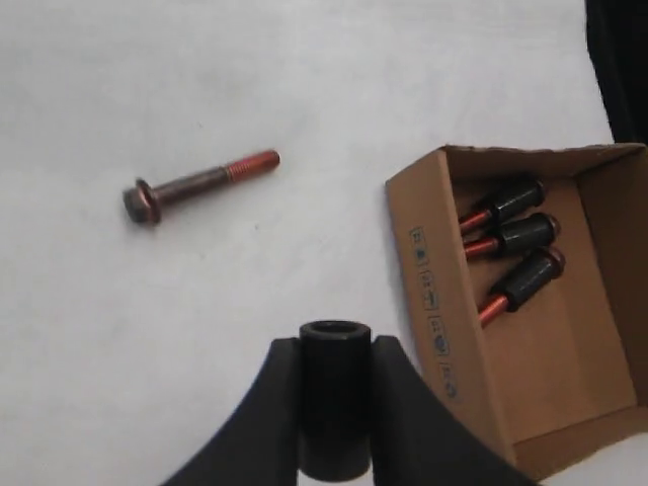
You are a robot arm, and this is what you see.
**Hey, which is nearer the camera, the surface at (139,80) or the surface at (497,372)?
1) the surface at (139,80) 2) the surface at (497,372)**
1) the surface at (139,80)

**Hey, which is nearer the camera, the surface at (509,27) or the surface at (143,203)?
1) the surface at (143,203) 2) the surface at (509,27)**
1) the surface at (143,203)

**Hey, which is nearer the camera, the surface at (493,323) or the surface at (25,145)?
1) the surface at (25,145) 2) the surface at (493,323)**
1) the surface at (25,145)

